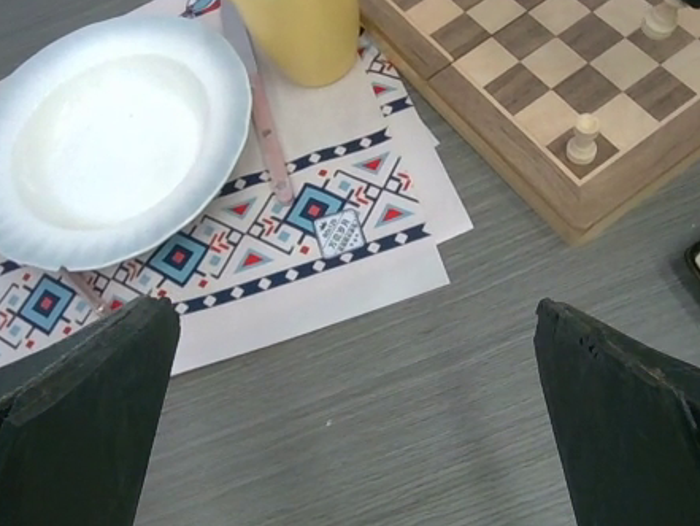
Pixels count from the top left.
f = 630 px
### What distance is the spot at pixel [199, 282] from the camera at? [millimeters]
407 millimeters.

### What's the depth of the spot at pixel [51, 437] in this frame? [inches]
3.6 inches.

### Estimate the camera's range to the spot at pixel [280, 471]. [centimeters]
35.2 centimeters.

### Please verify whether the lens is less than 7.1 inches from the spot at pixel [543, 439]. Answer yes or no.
No.

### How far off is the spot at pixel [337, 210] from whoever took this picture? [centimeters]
40.7 centimeters.

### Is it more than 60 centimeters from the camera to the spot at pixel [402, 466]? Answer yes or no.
No.

